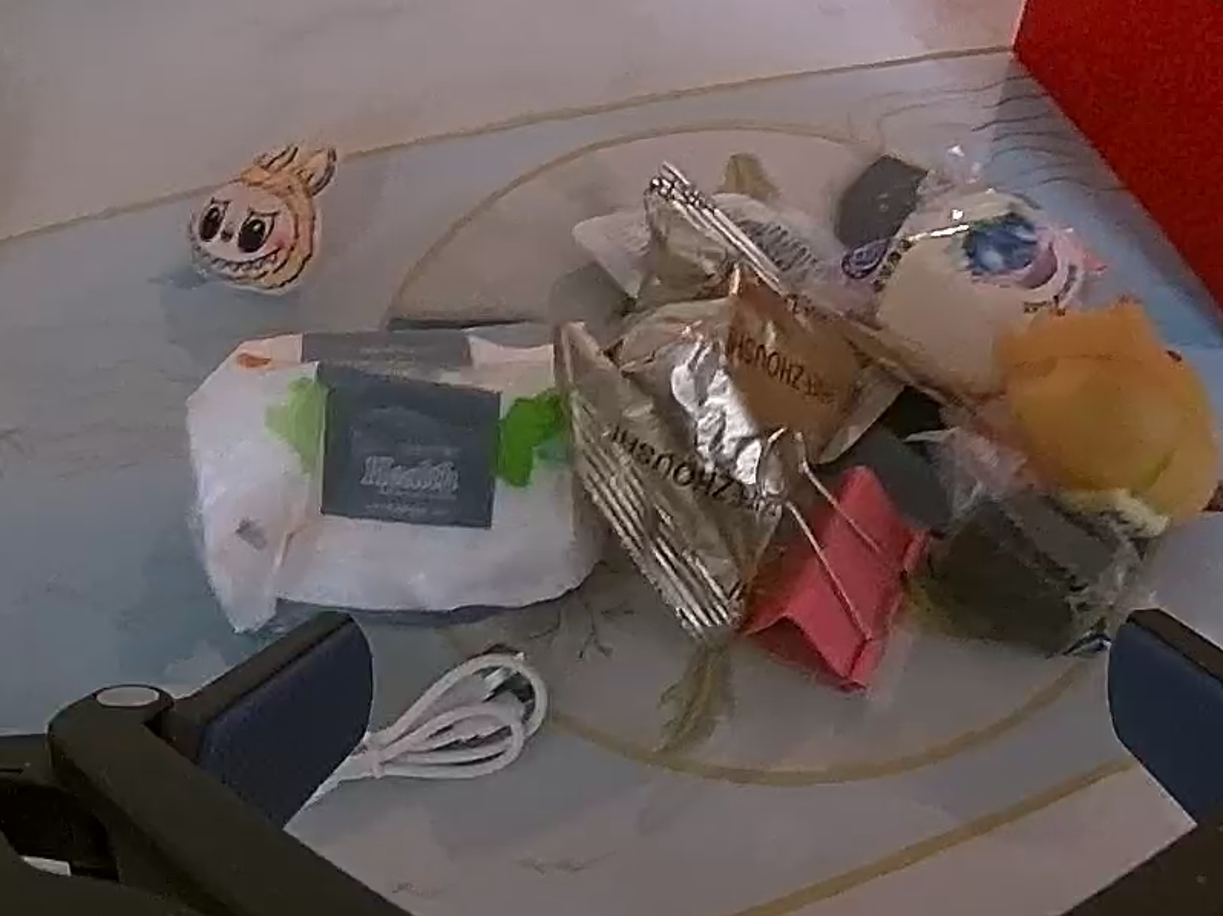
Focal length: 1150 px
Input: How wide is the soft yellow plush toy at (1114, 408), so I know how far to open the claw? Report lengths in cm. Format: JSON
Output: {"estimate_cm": 4.9}
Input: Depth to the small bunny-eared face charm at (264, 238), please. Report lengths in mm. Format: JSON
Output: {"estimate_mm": 338}
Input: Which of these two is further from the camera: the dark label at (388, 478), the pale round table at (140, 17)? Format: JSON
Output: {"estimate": "pale round table"}
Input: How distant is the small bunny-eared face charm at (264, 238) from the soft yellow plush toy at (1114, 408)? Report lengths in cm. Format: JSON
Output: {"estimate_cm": 25.6}
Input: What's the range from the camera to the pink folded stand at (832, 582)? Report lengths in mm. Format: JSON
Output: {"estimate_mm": 283}
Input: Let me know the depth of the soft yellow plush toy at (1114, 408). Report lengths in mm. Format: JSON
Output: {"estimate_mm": 278}
